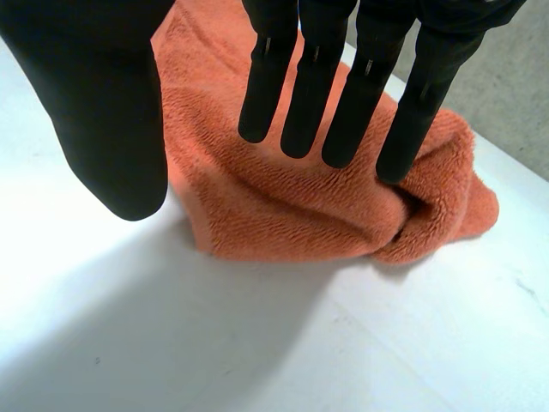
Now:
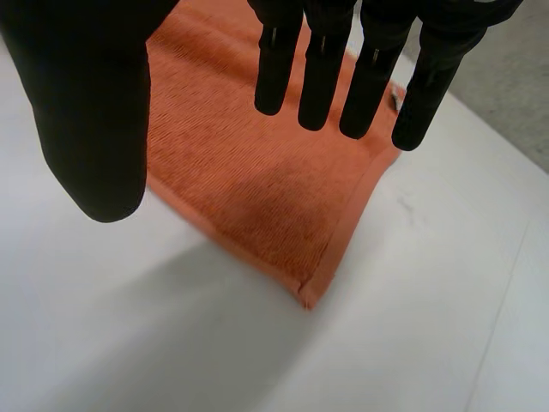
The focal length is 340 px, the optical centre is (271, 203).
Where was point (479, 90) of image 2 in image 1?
[507, 128]
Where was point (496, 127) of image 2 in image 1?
[526, 164]
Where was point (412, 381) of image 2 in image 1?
out of view
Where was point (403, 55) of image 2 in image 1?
hidden
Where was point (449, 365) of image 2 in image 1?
out of view
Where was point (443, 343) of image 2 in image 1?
out of view
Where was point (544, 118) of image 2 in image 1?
out of view
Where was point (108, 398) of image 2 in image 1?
out of view
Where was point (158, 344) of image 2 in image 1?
out of view
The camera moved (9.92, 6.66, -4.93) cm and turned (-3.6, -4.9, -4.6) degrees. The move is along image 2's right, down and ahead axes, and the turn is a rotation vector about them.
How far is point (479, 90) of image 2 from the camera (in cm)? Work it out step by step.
In image 1: (507, 128)
Lens distortion: small
Corrected for the turn = (507, 128) rotated by (3.6, 4.9, 4.6) degrees = (564, 121)
Disparity in x = 564 - 479 = 85 px
Pixels from centre = 564 - 271 = 293 px
Depth = (focal length * move right - pixels from centre * move ahead) / disparity = (340 * 9.92 - 293 * (-4.93)) / 85 = (3372.8 - (-1444.49)) / 85 = 4817.29 / 85 = 56.7 cm
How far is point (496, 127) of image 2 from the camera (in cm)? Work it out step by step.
In image 1: (526, 164)
Lens distortion: small
Corrected for the turn = (526, 164) rotated by (3.6, 4.9, 4.6) degrees = (580, 162)
Disparity in x = 580 - 496 = 84 px
Pixels from centre = 580 - 271 = 309 px
Depth = (focal length * move right - pixels from centre * move ahead) / disparity = (340 * 9.92 - 309 * (-4.93)) / 84 = (3372.8 - (-1523.37)) / 84 = 4896.17 / 84 = 58.3 cm
